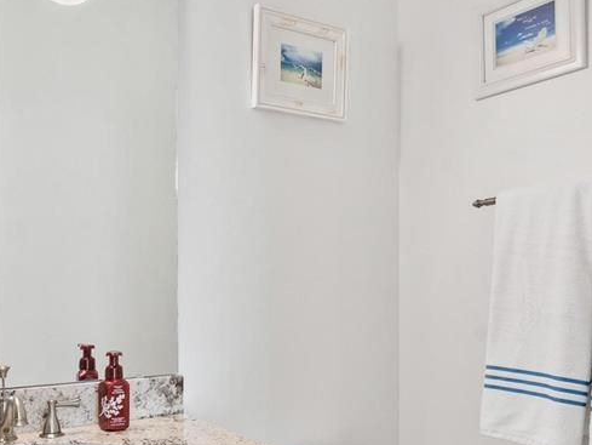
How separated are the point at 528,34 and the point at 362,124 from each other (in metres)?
0.49

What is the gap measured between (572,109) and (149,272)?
1139mm

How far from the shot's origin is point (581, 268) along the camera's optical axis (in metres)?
1.55

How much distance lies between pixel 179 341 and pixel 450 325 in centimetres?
85

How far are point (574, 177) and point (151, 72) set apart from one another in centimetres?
109

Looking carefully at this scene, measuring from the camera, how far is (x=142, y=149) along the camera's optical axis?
1544mm

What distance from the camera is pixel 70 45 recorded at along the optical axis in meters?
1.46

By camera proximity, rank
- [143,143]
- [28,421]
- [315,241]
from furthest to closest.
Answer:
1. [315,241]
2. [143,143]
3. [28,421]

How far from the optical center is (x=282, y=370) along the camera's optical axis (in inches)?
69.0

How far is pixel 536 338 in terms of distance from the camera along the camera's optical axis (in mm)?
1599

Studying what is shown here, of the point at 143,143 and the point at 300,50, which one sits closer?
the point at 143,143

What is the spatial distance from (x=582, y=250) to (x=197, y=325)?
94 centimetres

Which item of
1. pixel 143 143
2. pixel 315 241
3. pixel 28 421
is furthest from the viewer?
pixel 315 241

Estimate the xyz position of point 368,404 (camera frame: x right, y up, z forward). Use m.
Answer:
(0.22, -0.57, 1.95)

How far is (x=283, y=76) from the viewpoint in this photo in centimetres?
183

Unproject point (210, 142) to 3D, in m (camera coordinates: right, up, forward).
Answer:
(-0.23, 0.21, 1.67)

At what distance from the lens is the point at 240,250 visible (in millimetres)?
1700

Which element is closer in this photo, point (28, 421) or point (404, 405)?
point (28, 421)

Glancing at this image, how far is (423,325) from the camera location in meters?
2.01

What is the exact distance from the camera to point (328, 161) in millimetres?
1926

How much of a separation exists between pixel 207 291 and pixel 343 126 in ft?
2.28

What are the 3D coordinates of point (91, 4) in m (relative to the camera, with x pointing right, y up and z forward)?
(-0.50, 0.52, 1.50)

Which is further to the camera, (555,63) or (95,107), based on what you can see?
(555,63)
